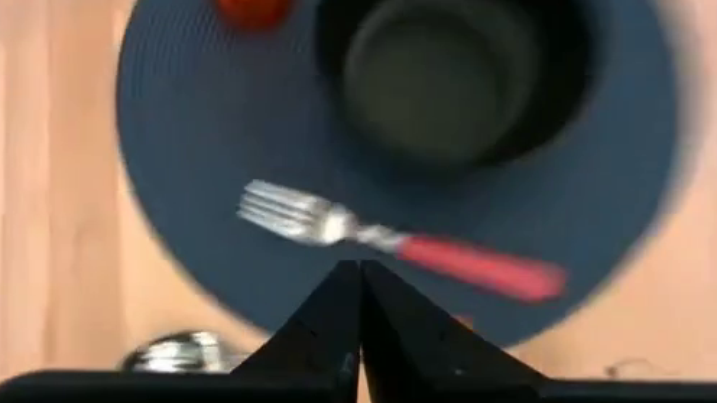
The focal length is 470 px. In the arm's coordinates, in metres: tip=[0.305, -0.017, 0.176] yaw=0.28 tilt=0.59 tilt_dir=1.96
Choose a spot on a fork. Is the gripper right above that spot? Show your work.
Fork: pixel (391, 239)
Where the gripper would land: (353, 302)
Gap right in the image ~ 0.023 m
Gap up in the image ~ 0.038 m
Image right, in the arm's axes = (cos(yaw), sin(yaw)) = (cos(0.28), sin(0.28)) = (0.961, 0.276)
Image up, in the arm's axes = (-sin(yaw), cos(yaw)) = (-0.276, 0.961)
Move = gap right * image right + gap up * image up = 0.023 * (0.961, 0.276) + 0.038 * (-0.276, 0.961) = (0.012, 0.043) m
Goal = tip + move = (0.305, -0.017) + (0.012, 0.043) = (0.317, 0.026) m
Distance to move = sqrt(0.012**2 + 0.043**2) = 0.045 m
Lined up (within 0.02 m)? 0.045 >= 0.02, so no
